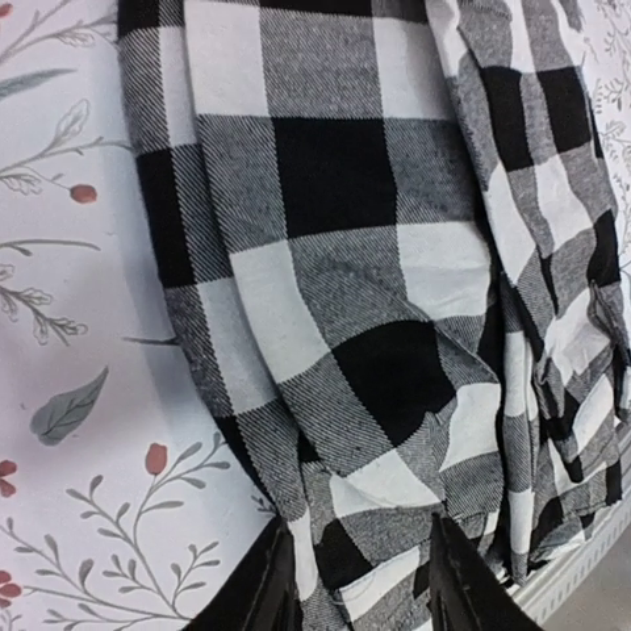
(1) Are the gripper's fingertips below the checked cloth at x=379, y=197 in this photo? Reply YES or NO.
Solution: YES.
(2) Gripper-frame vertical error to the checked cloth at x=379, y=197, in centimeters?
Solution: Move the gripper 5.9 cm up.
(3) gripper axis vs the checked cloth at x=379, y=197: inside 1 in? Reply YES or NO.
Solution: NO.
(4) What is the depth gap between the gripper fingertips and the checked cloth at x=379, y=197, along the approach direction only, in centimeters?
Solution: 7.8 cm ahead.
